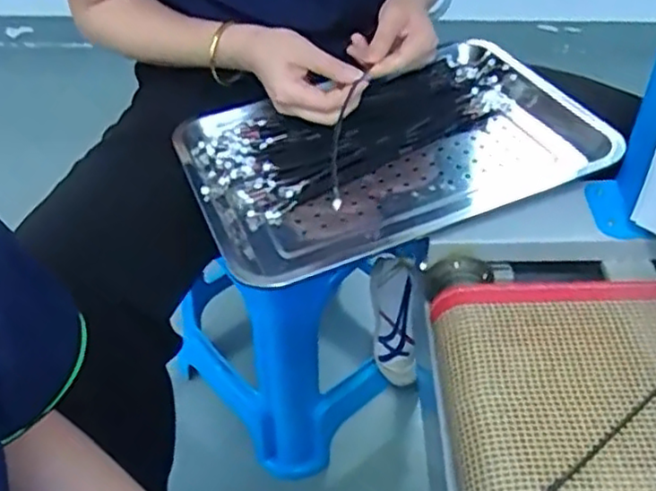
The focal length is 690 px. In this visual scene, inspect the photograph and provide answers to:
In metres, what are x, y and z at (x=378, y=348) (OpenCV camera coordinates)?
(0.078, 0.158, 1.059)

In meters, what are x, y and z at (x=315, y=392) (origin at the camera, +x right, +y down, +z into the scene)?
(-0.018, 0.225, 1.048)

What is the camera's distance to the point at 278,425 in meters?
1.058

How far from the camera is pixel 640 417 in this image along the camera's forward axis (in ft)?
1.612

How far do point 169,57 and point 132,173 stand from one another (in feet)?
0.479

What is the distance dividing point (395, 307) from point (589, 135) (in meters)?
0.425

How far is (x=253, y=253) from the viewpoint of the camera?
625mm

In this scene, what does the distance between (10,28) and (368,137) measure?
1971 millimetres

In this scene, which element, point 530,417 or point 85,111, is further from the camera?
point 85,111

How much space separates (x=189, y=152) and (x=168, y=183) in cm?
4.0

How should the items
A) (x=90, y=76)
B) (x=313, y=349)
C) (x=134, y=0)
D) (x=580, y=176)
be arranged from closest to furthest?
(x=580, y=176), (x=134, y=0), (x=313, y=349), (x=90, y=76)

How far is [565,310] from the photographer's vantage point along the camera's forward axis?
22.13 inches

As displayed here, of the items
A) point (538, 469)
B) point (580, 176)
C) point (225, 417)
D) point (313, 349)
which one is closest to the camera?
point (538, 469)

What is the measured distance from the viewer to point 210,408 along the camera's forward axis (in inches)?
47.61

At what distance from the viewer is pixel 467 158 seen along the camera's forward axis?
0.701m

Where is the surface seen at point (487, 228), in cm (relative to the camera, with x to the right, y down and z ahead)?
(14.0, -1.5, 60.5)

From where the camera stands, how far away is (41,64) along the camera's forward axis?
227.2 cm

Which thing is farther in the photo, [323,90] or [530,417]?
[323,90]

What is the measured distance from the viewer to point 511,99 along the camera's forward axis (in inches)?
29.27

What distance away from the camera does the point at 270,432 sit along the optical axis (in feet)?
3.524

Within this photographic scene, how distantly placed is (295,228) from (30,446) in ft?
1.011

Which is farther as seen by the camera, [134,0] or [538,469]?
[134,0]

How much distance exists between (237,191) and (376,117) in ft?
0.567
